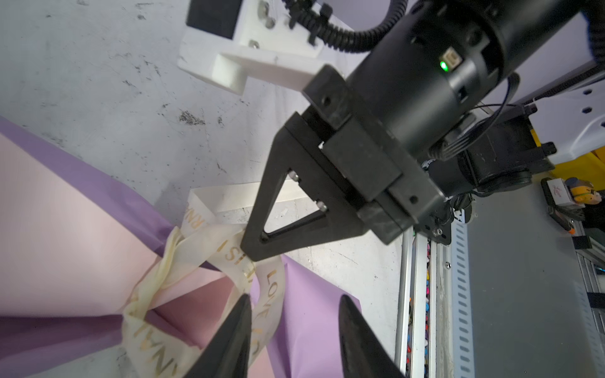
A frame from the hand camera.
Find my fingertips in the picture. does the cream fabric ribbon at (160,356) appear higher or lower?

Lower.

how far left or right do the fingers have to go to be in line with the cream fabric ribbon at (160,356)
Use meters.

Left by 0.07 m.

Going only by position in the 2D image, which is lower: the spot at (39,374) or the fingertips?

The spot at (39,374).

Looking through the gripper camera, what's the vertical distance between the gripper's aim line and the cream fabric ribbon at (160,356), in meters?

Down by 0.03 m.

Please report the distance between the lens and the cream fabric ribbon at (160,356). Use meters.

0.11 m.

